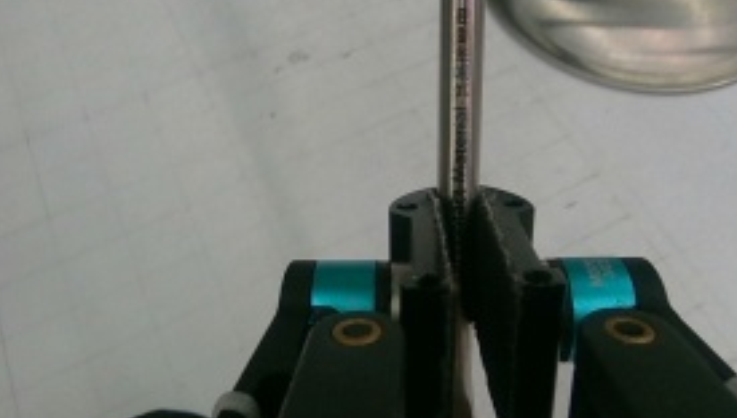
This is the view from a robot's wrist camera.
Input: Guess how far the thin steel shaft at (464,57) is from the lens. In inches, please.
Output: 3.6
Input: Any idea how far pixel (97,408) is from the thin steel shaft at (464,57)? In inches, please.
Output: 6.5
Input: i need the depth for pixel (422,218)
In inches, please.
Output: 3.7
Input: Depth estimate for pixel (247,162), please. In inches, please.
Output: 9.0
